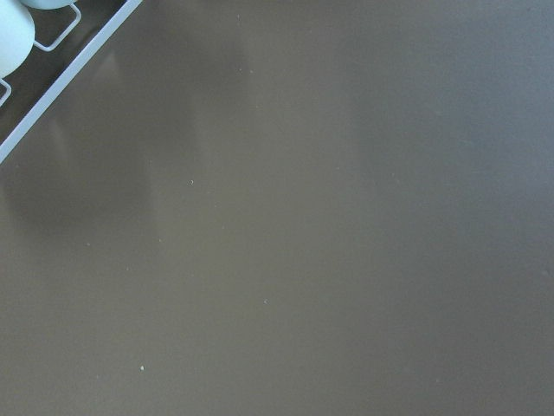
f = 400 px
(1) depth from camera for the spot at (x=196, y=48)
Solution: roughly 354 mm
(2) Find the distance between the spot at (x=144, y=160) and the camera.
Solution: roughly 345 mm
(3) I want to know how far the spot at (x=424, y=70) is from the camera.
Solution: roughly 362 mm
